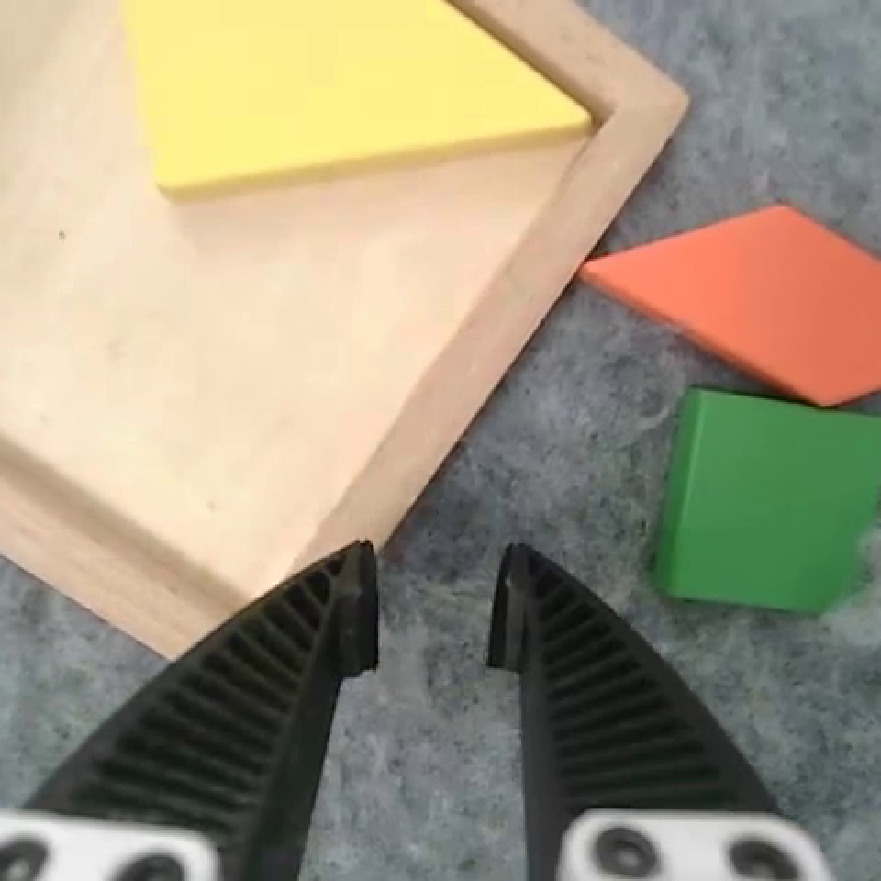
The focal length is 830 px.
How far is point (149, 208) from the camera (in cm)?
13.5
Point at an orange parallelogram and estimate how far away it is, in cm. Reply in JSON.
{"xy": [793, 303], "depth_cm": 13.8}
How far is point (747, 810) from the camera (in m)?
0.080
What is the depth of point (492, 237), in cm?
14.0
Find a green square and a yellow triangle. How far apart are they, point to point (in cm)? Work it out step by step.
Green square: pixel (773, 501), depth ≈ 14.1 cm
Yellow triangle: pixel (336, 83), depth ≈ 12.8 cm
Difference in the image plane ≈ 9.8 cm
Depth difference = 14.1 − 12.8 = 1.3 cm
Distance = √(difference in the image plane² + depth difference²) = √(9.8² + 1.3²) = 9.9 cm
